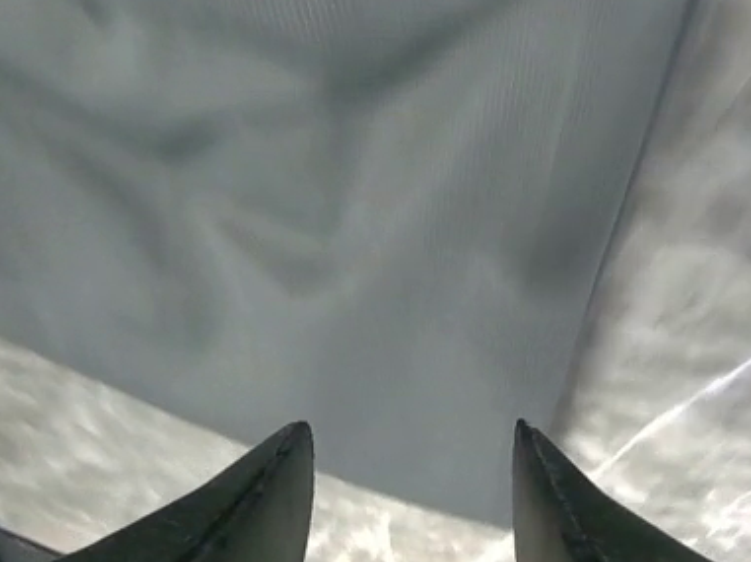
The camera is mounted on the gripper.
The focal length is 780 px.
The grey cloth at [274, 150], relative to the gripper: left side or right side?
left
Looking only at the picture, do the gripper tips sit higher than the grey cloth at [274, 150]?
no
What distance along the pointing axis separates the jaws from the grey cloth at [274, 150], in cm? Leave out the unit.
8.0
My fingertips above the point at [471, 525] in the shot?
yes
